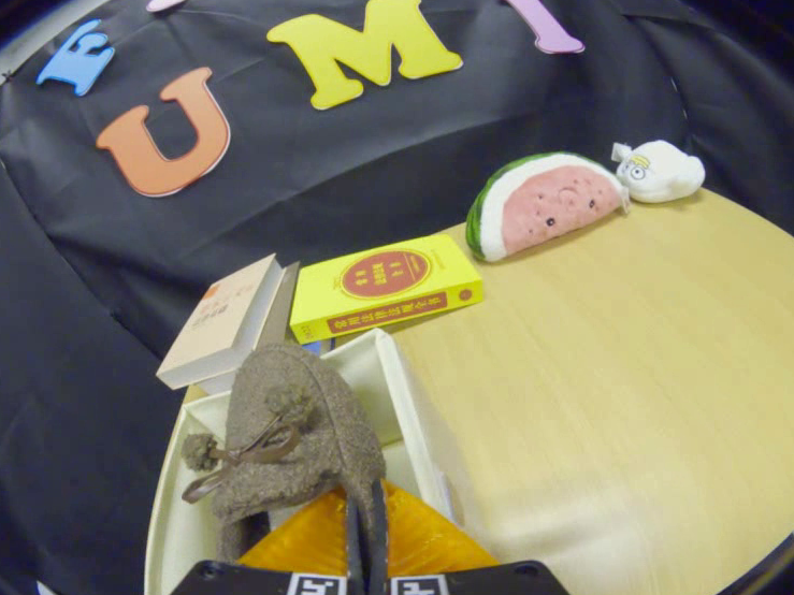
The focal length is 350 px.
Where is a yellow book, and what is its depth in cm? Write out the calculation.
Pixel: (387, 285)
Endpoints: (292, 307), (473, 264)
Apparent span = √((473 - 292)² + (307 - 264)²) = 186 px
Real span ≈ 27.1 cm
Depth = focal length · real span / apparent span = 350 · 27.1 / 186 = 51.0 cm
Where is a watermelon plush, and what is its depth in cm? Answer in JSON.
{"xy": [542, 204], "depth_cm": 44.7}
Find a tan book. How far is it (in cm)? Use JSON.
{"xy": [226, 323], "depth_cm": 48.0}
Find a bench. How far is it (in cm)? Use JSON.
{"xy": [650, 391], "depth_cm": 24.9}
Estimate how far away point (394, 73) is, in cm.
53.9
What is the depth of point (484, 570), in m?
0.064
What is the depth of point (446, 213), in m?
0.763
